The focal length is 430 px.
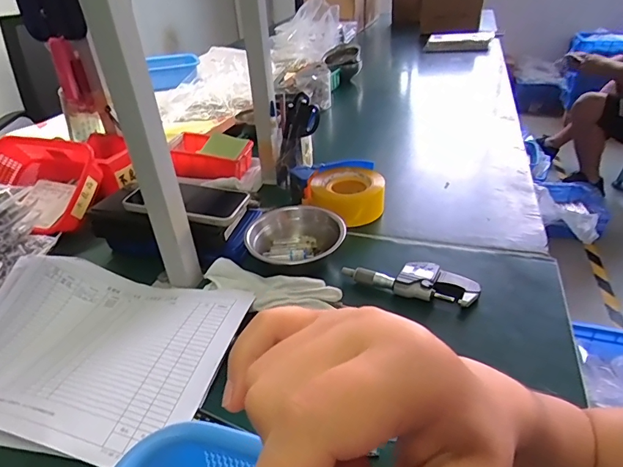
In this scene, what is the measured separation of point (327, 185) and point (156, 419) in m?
0.403

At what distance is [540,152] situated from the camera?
1.968m

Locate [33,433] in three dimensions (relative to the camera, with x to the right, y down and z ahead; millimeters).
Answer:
(-245, 176, 378)

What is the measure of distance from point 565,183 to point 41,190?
184.7 centimetres

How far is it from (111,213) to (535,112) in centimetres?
251.4

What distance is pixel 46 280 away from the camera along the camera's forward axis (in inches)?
20.43

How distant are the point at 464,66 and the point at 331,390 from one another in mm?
1519

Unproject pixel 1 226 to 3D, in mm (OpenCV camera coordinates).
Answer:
(-364, -8, 504)

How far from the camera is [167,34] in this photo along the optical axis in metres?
2.223

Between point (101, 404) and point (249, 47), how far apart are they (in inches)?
20.36

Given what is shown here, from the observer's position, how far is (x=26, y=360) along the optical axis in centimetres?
46.1

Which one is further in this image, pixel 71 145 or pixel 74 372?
pixel 71 145

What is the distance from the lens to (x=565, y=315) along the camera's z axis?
0.463 m

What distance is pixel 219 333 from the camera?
45.1 cm

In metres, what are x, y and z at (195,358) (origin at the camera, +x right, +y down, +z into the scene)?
(-0.117, 0.126, 0.433)

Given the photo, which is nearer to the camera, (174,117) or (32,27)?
(32,27)

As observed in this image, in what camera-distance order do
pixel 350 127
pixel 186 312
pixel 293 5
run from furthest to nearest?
pixel 293 5 → pixel 350 127 → pixel 186 312

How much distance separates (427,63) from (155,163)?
143.0 centimetres

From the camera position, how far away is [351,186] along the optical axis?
26.66 inches

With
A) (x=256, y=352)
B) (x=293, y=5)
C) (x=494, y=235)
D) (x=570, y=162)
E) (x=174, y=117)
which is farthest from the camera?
(x=293, y=5)

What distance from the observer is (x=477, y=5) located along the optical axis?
1.125 m

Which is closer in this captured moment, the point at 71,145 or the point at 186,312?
the point at 186,312

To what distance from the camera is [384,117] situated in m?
1.275
